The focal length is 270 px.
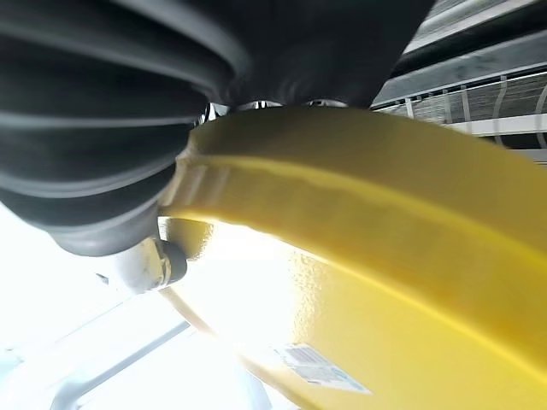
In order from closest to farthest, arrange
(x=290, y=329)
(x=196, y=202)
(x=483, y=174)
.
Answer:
(x=483, y=174)
(x=196, y=202)
(x=290, y=329)

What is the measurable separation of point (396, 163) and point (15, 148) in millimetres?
65

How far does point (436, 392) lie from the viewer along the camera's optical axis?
8.8cm

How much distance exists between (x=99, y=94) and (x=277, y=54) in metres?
0.046

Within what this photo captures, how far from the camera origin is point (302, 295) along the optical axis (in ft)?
0.280

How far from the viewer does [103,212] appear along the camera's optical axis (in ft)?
0.178

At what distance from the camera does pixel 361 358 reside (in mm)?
96

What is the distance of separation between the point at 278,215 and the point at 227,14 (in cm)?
3.8

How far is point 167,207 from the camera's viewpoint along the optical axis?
78mm

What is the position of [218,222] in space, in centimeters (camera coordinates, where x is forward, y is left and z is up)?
(6.7, 1.0, 0.0)

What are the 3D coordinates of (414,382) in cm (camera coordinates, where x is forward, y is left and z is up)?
(9.0, -5.1, -5.4)

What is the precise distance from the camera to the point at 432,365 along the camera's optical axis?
3.01 inches

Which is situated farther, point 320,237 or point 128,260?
point 128,260

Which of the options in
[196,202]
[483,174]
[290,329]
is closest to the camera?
[483,174]

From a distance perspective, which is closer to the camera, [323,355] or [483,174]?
[483,174]

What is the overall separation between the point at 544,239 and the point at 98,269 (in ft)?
0.317

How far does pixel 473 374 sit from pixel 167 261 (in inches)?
3.86

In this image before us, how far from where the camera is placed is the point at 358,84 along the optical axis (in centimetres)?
8.1

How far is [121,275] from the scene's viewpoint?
0.077 metres

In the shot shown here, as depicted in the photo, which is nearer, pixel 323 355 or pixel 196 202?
pixel 196 202

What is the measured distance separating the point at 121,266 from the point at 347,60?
84 mm

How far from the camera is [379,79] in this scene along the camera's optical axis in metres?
0.081

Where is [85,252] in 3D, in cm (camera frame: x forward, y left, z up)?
(6.6, 4.3, -0.8)
